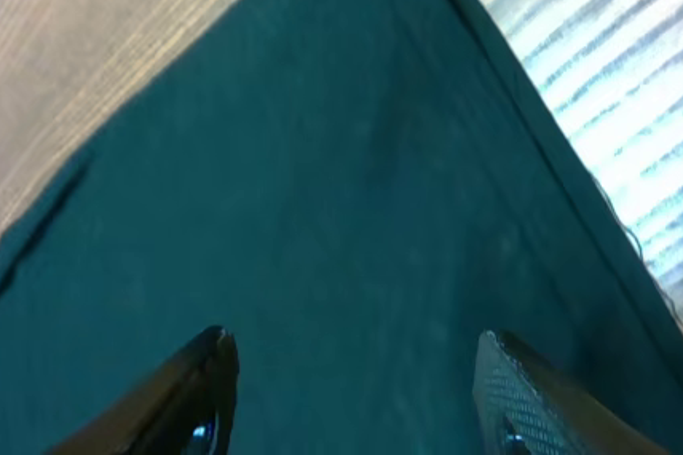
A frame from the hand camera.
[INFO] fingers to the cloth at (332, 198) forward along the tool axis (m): 0.108
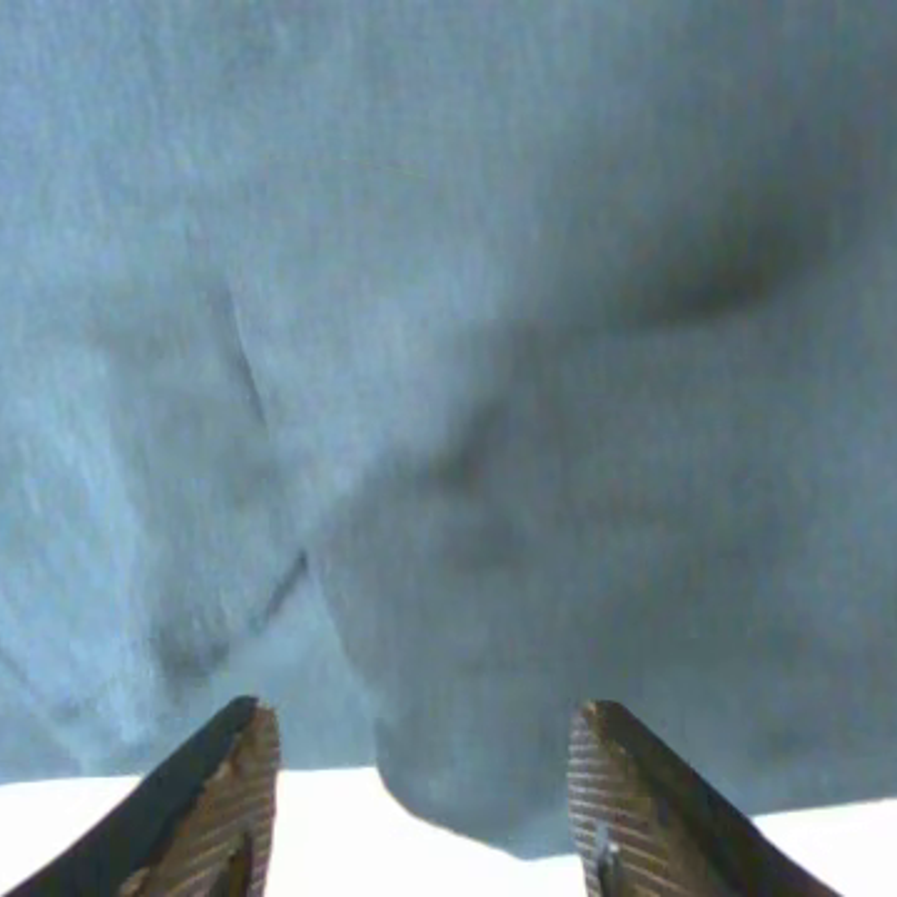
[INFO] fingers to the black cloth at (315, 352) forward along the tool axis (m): 0.122
